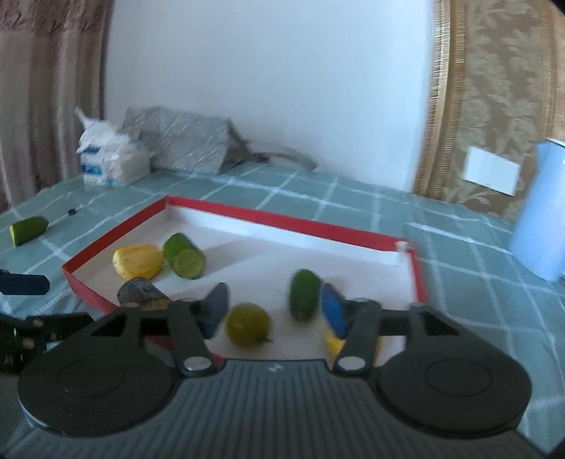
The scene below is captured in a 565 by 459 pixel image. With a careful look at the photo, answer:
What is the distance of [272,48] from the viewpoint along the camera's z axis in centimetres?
64.7

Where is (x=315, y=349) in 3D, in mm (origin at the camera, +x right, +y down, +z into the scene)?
(32, 97, 186)

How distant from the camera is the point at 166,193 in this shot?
0.43 metres

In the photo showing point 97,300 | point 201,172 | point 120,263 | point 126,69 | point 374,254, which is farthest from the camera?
point 126,69

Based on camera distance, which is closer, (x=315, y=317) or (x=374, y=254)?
(x=315, y=317)

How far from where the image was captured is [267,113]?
73.6 cm

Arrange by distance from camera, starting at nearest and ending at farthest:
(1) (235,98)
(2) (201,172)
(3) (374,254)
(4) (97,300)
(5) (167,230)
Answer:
1. (4) (97,300)
2. (3) (374,254)
3. (5) (167,230)
4. (2) (201,172)
5. (1) (235,98)

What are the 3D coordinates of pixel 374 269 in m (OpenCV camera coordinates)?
(0.111, 0.051, 0.275)

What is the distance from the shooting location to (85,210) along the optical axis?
353mm

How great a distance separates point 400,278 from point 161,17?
43.05 inches

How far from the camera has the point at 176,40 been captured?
0.72 meters

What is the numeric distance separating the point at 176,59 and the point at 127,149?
0.54 meters

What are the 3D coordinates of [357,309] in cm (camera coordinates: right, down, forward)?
(3.0, 3.0, 8.7)

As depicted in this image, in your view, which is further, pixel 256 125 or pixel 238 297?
pixel 256 125

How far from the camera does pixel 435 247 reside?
337 millimetres

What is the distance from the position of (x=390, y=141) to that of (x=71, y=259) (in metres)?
0.73

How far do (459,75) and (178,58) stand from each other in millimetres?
862

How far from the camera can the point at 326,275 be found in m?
0.27

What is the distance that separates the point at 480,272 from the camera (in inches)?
11.19

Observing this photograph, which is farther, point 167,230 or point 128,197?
point 128,197

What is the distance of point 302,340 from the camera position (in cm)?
19.3

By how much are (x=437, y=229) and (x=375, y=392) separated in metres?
0.43

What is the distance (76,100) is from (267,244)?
42.76 inches
